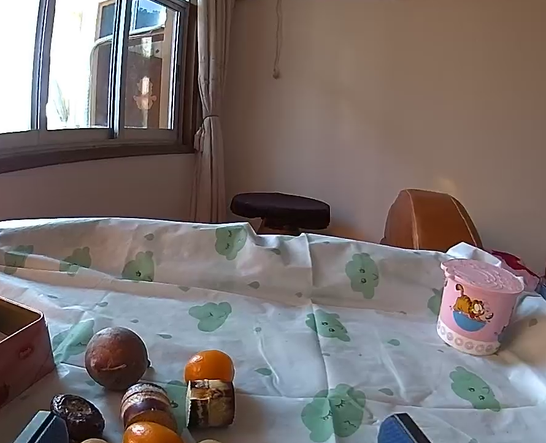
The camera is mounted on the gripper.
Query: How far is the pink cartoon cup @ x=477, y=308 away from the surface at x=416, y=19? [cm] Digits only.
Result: 250.6
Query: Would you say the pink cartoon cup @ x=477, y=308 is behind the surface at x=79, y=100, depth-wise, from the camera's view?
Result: No.
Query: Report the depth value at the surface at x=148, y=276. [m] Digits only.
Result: 0.454
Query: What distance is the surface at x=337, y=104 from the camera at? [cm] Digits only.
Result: 246.8
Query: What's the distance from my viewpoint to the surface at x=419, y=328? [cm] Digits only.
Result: 40.9
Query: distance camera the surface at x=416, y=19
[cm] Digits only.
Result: 219.0
